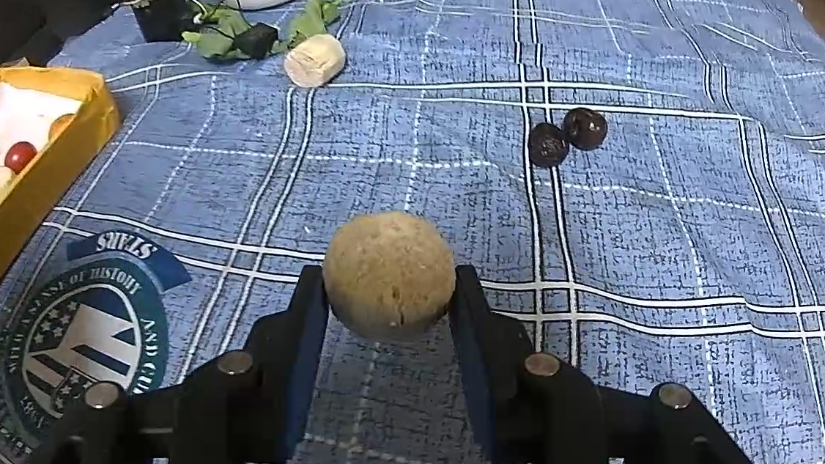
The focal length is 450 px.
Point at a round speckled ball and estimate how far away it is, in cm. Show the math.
Position in the image: (388, 266)
Edge pixels: (324, 276), (454, 276)
Apparent span = 454 - 324 = 130 px
Physical span ≈ 3.1 cm
Depth = focal length × physical span / apparent span = 450 × 3.1 / 130 = 10.7 cm
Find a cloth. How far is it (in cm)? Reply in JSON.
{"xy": [742, 246], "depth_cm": 18.6}
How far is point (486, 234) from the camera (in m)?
0.218
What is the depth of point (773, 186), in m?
0.208
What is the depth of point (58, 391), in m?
0.165
